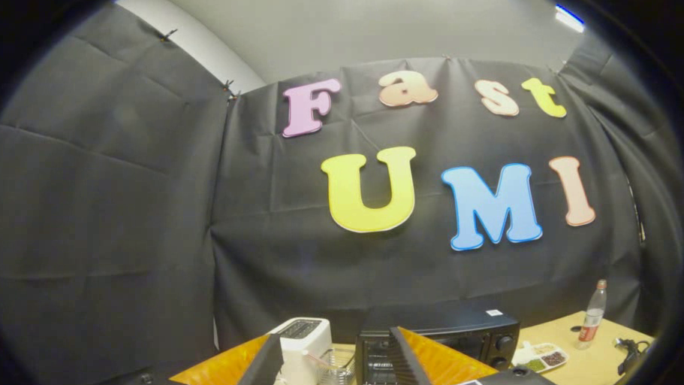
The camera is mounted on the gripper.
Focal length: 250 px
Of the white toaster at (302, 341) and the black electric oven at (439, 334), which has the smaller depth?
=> black electric oven
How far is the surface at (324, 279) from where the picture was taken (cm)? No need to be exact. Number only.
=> 79
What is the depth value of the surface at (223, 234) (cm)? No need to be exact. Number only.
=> 91
